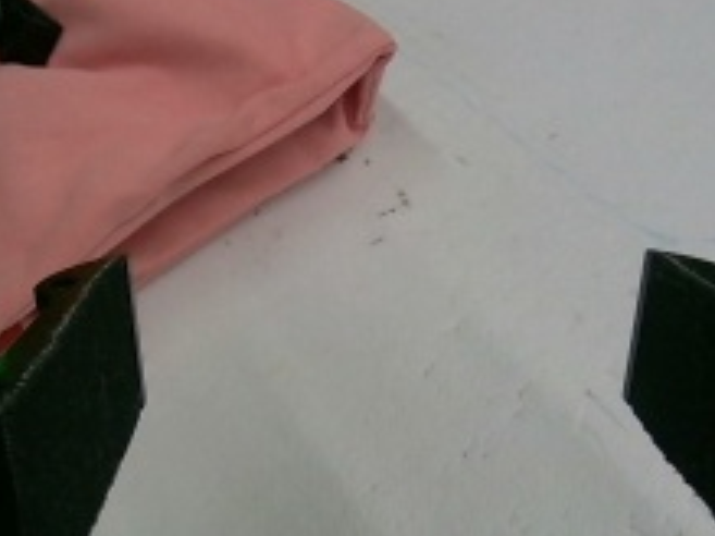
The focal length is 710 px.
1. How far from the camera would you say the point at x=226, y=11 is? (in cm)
I'd say 24.4 cm.
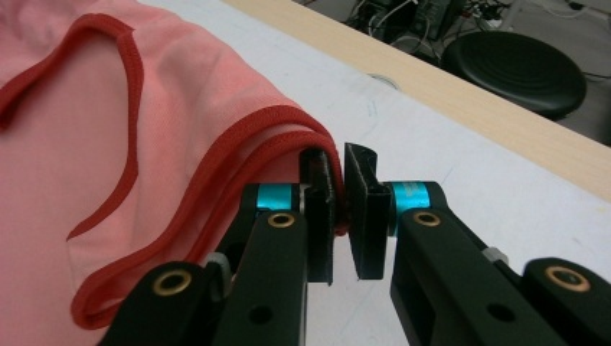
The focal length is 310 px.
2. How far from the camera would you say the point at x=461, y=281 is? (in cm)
I'd say 5.2 cm.
